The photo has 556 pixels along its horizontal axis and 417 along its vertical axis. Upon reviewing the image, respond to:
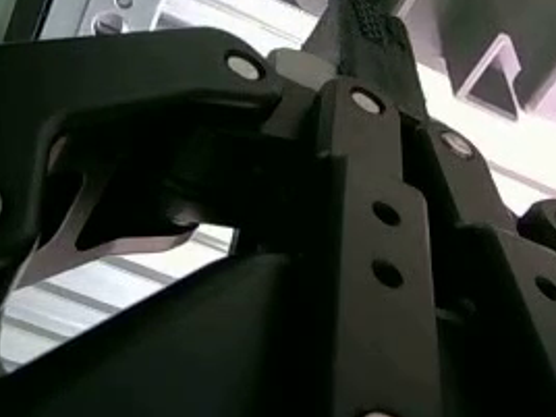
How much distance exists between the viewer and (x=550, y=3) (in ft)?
0.868

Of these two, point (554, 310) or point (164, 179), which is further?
point (164, 179)

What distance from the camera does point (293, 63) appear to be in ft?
0.450

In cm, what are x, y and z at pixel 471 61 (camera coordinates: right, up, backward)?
(8.5, 6.5, -35.3)

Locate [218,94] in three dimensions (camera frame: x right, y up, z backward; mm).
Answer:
(-8, 15, -110)

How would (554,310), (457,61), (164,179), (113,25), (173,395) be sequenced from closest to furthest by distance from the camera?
(173,395), (554,310), (164,179), (113,25), (457,61)

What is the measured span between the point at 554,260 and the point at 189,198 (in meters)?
0.050

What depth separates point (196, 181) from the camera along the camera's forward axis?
0.117m

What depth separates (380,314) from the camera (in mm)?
80

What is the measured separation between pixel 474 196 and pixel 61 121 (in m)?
0.058

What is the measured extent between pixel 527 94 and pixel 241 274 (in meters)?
0.179

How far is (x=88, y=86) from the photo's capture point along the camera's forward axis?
0.099 meters

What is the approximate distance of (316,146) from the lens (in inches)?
4.35

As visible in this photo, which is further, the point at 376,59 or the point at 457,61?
the point at 457,61

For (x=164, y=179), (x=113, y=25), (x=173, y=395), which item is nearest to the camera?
(x=173, y=395)

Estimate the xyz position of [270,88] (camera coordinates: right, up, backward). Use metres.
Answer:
(-0.001, 0.018, -0.119)

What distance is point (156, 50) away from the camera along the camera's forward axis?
112mm

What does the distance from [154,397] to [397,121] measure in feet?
0.213

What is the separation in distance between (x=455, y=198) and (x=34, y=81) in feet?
0.188

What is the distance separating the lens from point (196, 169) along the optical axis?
116 millimetres

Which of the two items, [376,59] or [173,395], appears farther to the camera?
[376,59]

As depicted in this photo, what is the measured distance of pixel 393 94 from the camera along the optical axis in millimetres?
141
